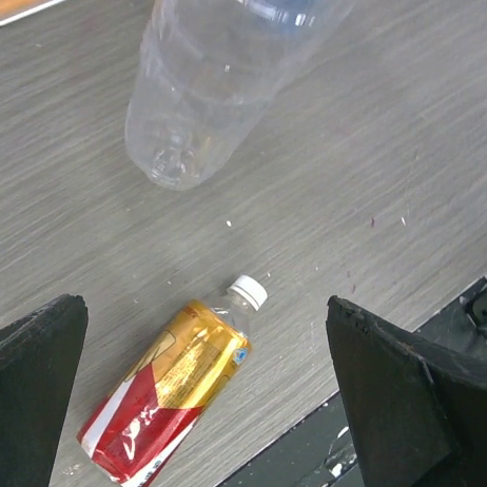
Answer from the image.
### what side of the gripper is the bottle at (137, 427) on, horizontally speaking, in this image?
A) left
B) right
A)

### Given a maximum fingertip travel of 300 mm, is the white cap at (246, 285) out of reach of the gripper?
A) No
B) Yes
A)

